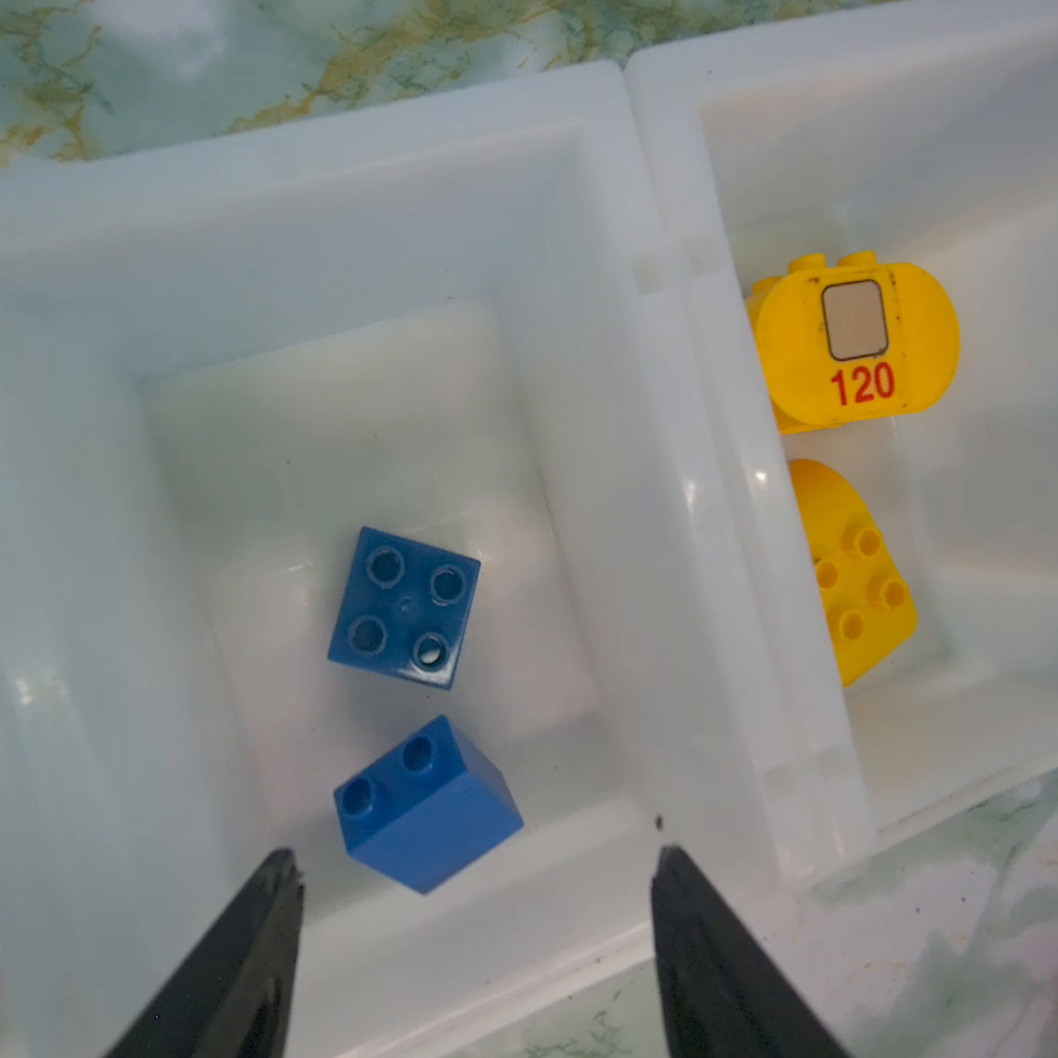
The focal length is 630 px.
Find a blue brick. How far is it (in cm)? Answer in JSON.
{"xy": [425, 811], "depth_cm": 14.3}
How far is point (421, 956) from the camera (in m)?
0.15
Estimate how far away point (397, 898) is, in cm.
17.2
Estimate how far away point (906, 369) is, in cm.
16.9
